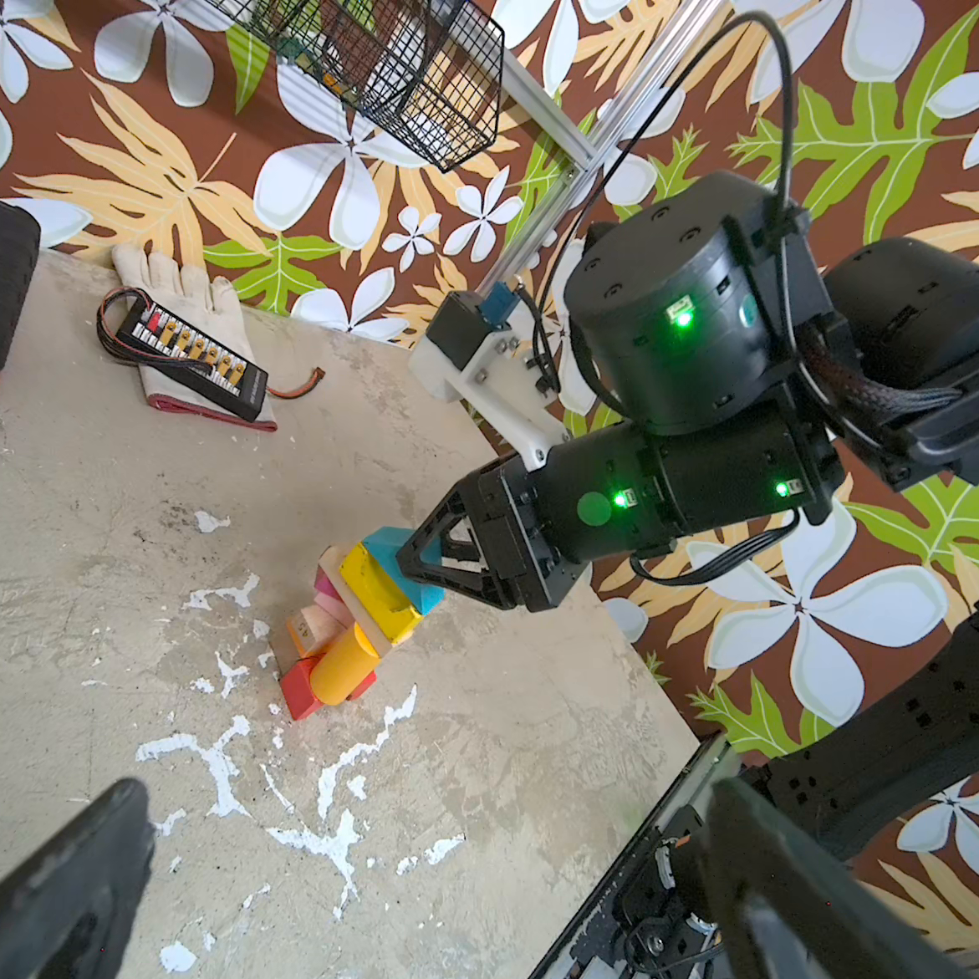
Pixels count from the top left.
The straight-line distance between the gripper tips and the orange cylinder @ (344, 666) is 28.3 cm.
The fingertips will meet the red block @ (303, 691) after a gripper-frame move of 8.3 cm to the left, 20.1 cm down and 23.1 cm forward.
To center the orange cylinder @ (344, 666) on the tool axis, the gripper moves 5.0 cm to the left and 17.0 cm down.
